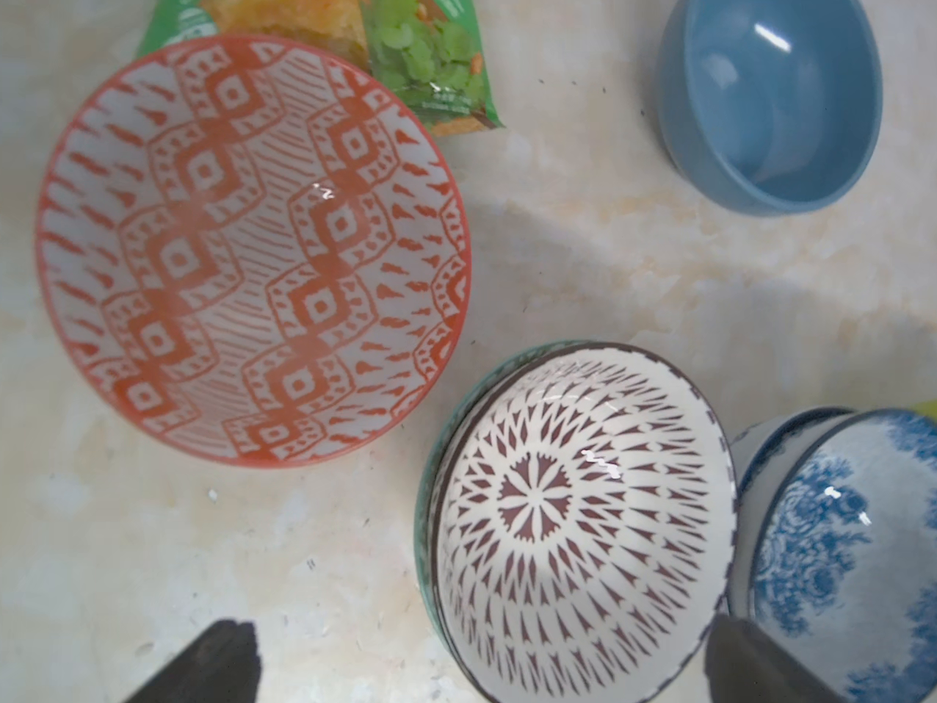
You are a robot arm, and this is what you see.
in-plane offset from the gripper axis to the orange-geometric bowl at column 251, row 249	left: 7.0 cm; up: 4.0 cm
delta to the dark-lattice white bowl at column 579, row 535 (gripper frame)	right: 4.8 cm; down: 6.6 cm; forward: 8.3 cm
